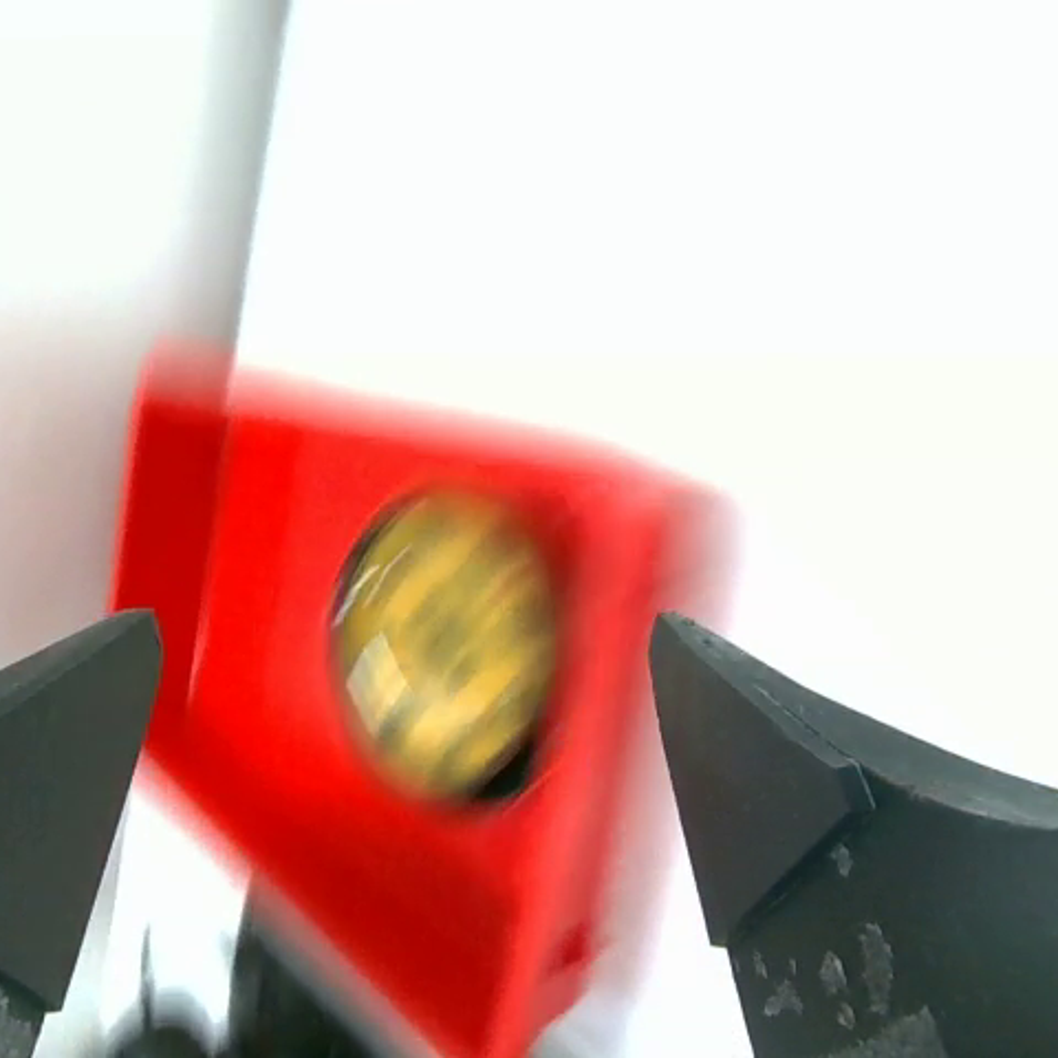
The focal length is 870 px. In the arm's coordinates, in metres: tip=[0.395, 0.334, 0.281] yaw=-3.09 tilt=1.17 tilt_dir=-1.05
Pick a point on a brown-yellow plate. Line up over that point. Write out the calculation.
Brown-yellow plate: pixel (448, 640)
Spot straight below the gripper: (925, 619)
Error right in the image ≈ -0.207 m
Error up in the image ≈ -0.012 m
Image right, in the arm's axes = (cos(yaw), sin(yaw)) = (cos(-3.09), sin(-3.09)) = (-0.999, -0.052)
Image up, in the arm's axes = (-sin(yaw), cos(yaw)) = (0.052, -0.999)
Move = error right × image right + error up × image up = -0.207 × (-0.999, -0.052) + (-0.012) × (0.052, -0.999) = (0.206, 0.023) m
New position = tip + move = (0.395, 0.334) + (0.206, 0.023) = (0.601, 0.357) m
Length of the move = √(0.206² + 0.023²) = 0.207 m
Lined up before the move (within 0.02 m)? 0.207 ≥ 0.02, so no
